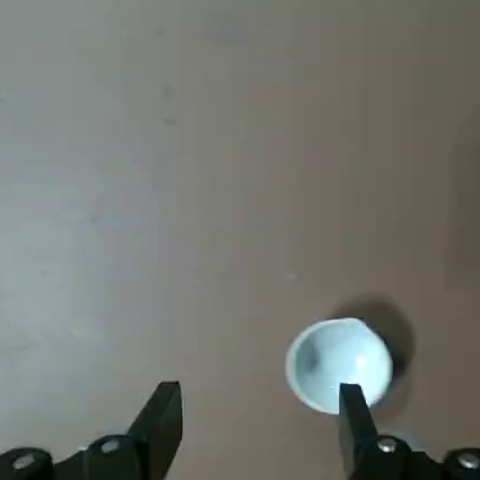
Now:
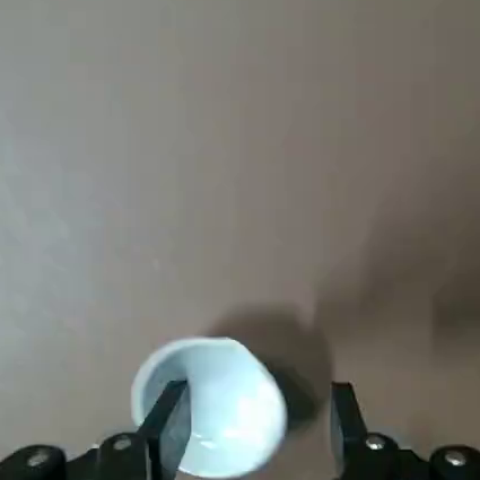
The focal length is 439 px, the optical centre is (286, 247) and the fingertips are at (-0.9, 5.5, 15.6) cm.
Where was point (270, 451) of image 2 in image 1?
[383, 391]
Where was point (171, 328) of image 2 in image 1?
[302, 318]
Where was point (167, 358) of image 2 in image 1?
[306, 338]
